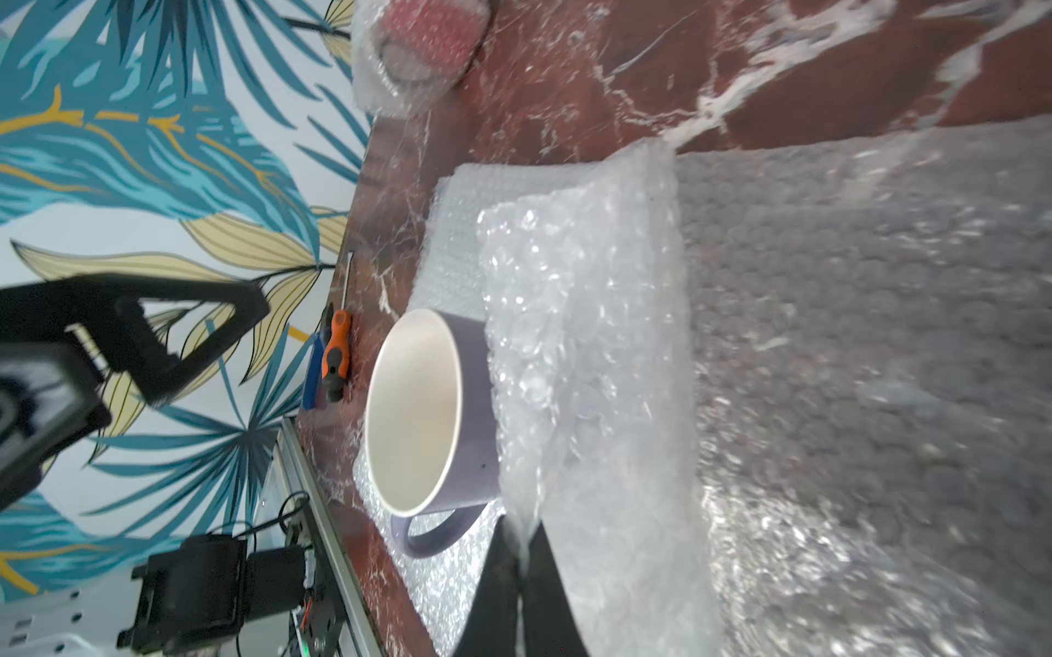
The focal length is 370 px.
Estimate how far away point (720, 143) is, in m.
0.178
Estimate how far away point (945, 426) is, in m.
0.112
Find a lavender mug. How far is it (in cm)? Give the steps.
Position in the image: (429, 402)
Endpoints: (426, 309), (435, 554)
Apparent size = sqrt((435 - 426)^2 + (554 - 309)^2) = 245 px
True size ≈ 12.9 cm
Depth = focal length * true size / apparent size = 370 * 12.9 / 245 = 19.5 cm
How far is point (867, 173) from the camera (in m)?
0.136
